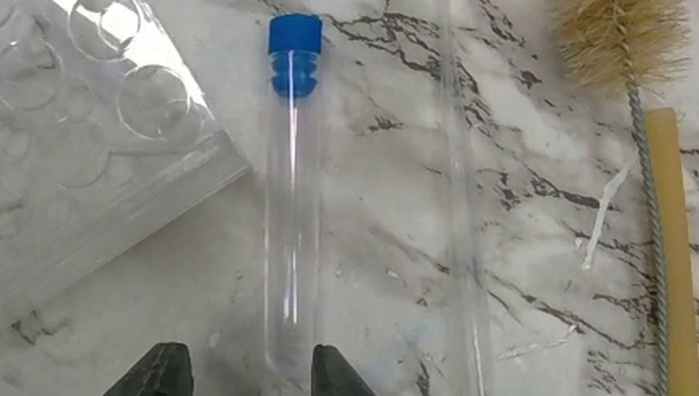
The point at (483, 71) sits 176 millimetres from the camera.
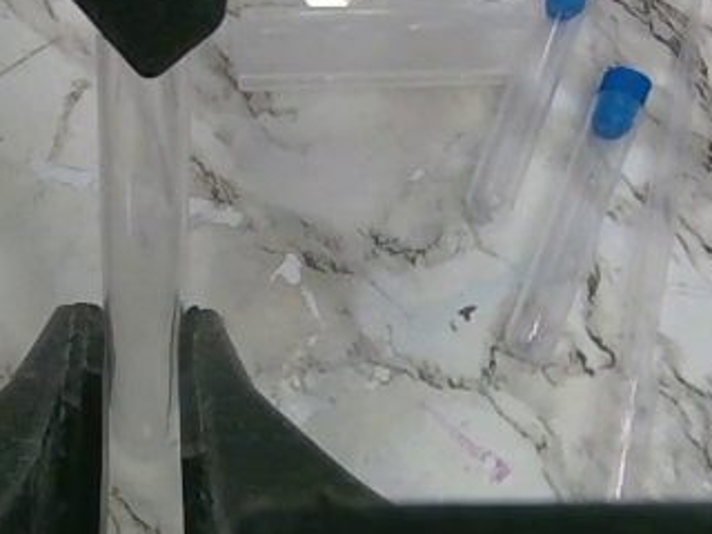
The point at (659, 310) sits 265 millimetres from the camera.
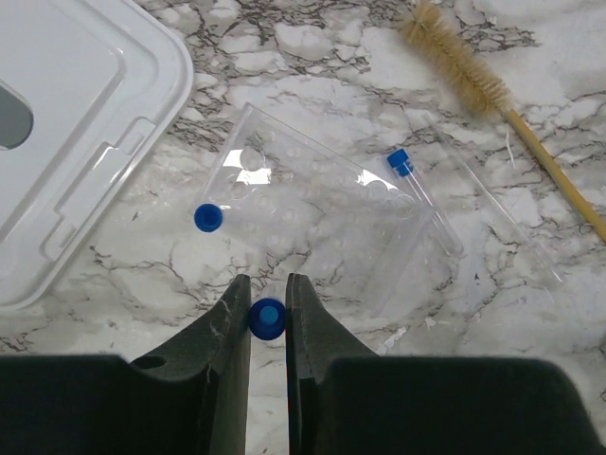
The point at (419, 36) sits 268 millimetres from the camera.
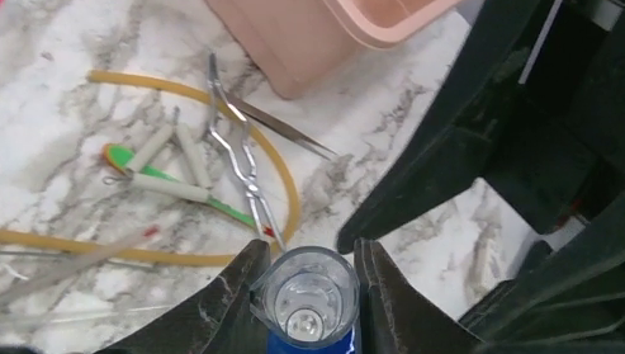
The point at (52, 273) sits 353 millimetres from the camera.
